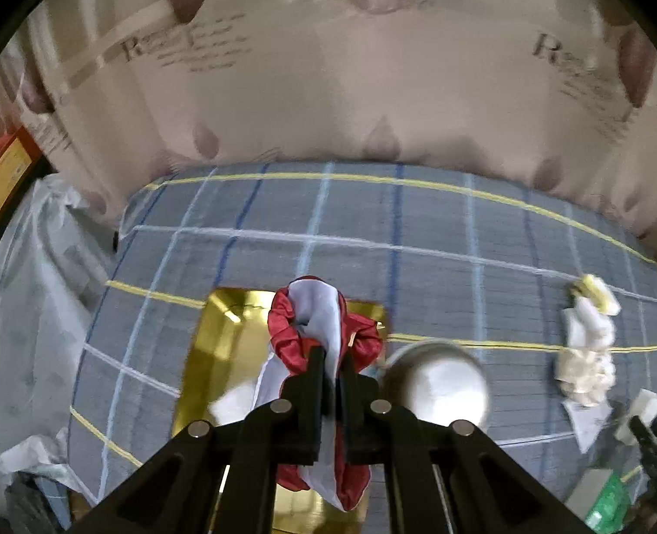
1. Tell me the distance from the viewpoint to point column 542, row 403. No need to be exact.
Approximately 20 cm.
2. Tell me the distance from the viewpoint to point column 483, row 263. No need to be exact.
Approximately 29 cm.
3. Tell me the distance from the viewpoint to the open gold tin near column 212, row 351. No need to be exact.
Approximately 25 cm.
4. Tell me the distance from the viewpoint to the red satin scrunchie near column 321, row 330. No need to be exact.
Approximately 11 cm.
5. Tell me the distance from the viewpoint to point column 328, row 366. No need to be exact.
Approximately 10 cm.
